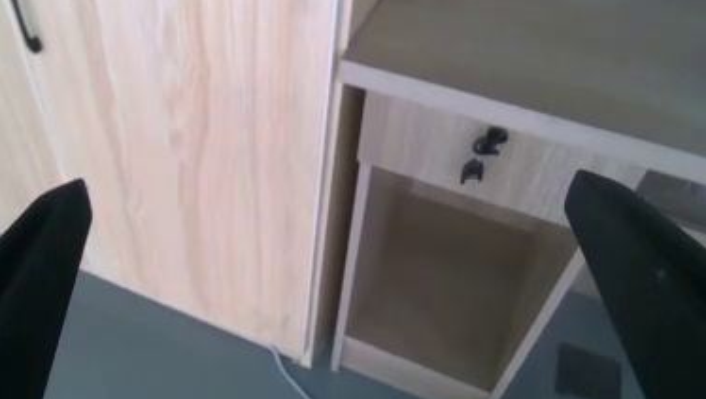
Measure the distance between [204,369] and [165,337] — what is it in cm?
9.2

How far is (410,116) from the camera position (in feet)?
2.041

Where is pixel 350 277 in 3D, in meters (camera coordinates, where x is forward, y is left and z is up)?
(0.838, 0.005, -0.105)

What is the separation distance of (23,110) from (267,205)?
0.349 m

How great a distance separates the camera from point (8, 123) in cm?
80.0

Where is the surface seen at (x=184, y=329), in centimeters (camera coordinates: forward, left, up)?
(104.0, 29.0, -22.6)

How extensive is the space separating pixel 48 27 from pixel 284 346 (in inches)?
22.34

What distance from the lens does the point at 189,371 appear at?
0.994m

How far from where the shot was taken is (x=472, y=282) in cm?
105.4

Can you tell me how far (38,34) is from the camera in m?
0.676

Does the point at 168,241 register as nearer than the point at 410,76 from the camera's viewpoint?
No

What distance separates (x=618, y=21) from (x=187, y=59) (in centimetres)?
44.2

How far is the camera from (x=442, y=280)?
1047 mm

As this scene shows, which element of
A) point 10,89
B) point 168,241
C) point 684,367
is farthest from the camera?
point 168,241

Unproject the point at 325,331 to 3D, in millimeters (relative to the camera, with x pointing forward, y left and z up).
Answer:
(970, 43, -207)

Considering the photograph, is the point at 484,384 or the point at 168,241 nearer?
the point at 168,241

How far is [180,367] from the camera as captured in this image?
3.267ft

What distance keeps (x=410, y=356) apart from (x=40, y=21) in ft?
2.247

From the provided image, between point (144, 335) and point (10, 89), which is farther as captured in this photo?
point (144, 335)

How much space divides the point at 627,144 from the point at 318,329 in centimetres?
52.1

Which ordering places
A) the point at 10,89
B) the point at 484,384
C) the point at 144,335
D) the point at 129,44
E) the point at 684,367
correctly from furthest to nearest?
the point at 144,335 > the point at 484,384 > the point at 10,89 > the point at 129,44 > the point at 684,367

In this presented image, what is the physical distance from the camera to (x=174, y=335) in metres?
1.032

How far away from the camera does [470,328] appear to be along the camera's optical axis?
1001 millimetres
